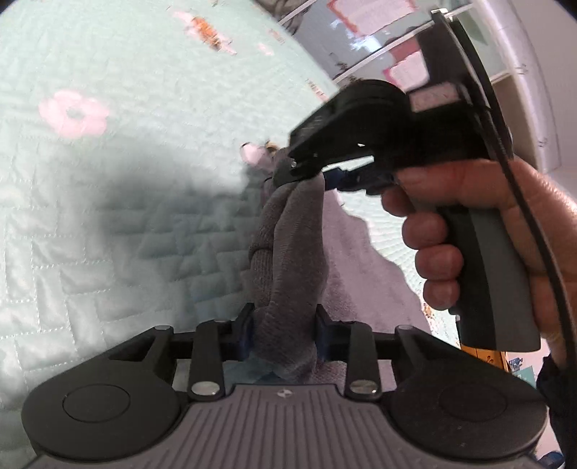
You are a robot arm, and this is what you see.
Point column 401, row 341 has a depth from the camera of eight centimetres.
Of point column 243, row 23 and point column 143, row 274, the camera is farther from point column 243, row 23.
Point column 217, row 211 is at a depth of twenty centimetres.
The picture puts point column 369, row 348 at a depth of eight centimetres.
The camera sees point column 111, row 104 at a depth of fifteen centimetres.
